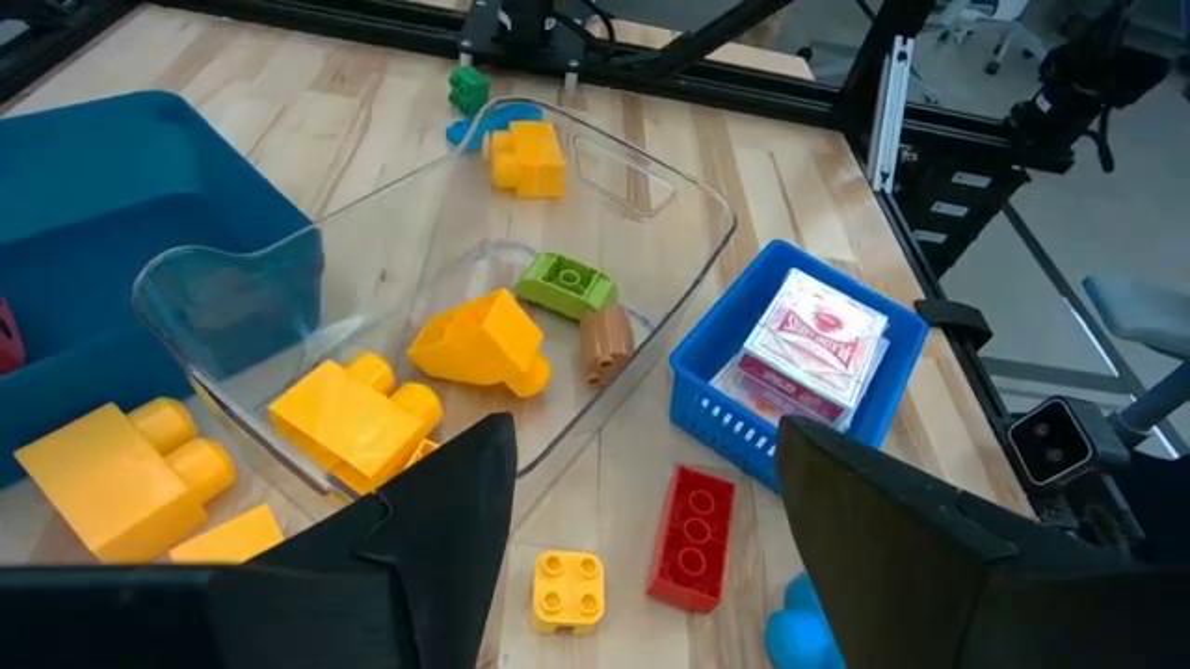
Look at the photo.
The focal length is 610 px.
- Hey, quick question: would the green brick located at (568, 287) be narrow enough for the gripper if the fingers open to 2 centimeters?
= No.
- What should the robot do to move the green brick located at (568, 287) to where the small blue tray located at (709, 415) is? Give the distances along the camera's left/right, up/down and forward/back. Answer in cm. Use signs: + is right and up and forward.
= +8, -8, -5
